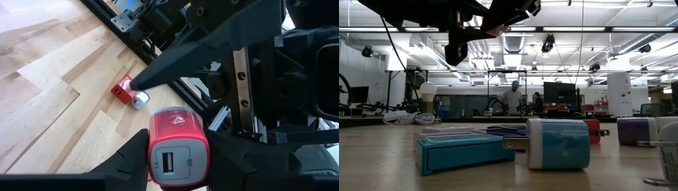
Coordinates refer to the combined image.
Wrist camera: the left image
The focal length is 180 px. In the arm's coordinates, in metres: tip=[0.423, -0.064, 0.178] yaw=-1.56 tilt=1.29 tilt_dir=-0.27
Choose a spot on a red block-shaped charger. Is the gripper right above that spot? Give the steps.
Red block-shaped charger: pixel (178, 148)
Going straight down, the gripper lands at: (177, 135)
Offset right in the picture ~ -0.014 m
Offset up in the picture ~ -0.021 m
Picture right, in the arm's axes = (cos(yaw), sin(yaw)) = (cos(-1.56), sin(-1.56)) = (0.011, -1.000)
Picture up, in the arm's axes = (-sin(yaw), cos(yaw)) = (1.000, 0.011)
Move = offset right * picture right + offset up * picture up = -0.014 * (0.011, -1.000) + (-0.021) * (1.000, 0.011) = (-0.021, 0.014) m
Target = tip + move = (0.423, -0.064) + (-0.021, 0.014) = (0.402, -0.050) m
Length of the move = sqrt((-0.021)**2 + 0.014**2) = 0.025 m
Lined up (within 0.02 m)? 0.025 >= 0.02, so no
